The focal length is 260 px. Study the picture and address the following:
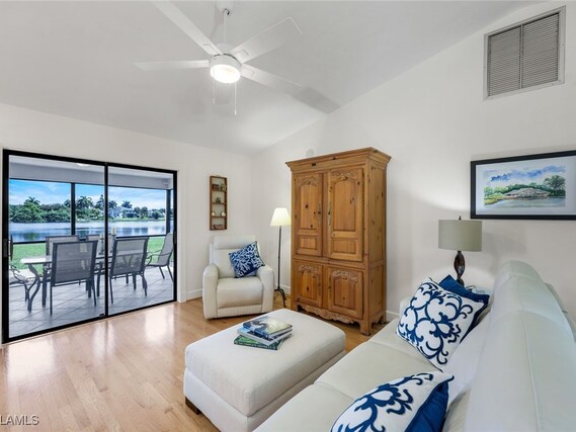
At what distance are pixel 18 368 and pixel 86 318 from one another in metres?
0.99

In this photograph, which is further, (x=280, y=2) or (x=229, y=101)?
(x=229, y=101)

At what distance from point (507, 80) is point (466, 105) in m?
0.37

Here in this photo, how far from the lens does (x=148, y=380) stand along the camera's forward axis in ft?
6.93

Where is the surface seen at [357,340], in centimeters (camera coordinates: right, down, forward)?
(74, 131, 275)

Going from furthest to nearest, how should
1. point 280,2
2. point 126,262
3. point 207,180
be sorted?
point 207,180
point 126,262
point 280,2

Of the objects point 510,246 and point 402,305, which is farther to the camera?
point 510,246

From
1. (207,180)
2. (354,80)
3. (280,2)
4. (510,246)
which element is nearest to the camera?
(280,2)

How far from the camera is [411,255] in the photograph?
10.2 ft

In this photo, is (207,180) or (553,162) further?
(207,180)

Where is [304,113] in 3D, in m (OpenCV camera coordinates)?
(0.24, -1.46, 3.75)

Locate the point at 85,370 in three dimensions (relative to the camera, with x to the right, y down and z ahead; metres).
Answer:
(-1.70, 1.30, 2.24)

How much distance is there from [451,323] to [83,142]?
156 inches

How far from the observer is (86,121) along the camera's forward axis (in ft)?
10.2

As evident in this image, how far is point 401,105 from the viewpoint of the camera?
3.16 m

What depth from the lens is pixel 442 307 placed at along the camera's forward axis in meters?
1.58

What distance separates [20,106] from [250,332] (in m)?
3.20

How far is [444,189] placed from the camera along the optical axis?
2866 millimetres

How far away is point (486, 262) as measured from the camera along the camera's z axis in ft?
8.57

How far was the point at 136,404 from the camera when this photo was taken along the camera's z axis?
6.12ft

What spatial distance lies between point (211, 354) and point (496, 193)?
2.90m

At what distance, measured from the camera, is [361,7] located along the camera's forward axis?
6.93ft

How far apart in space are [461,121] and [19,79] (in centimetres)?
423
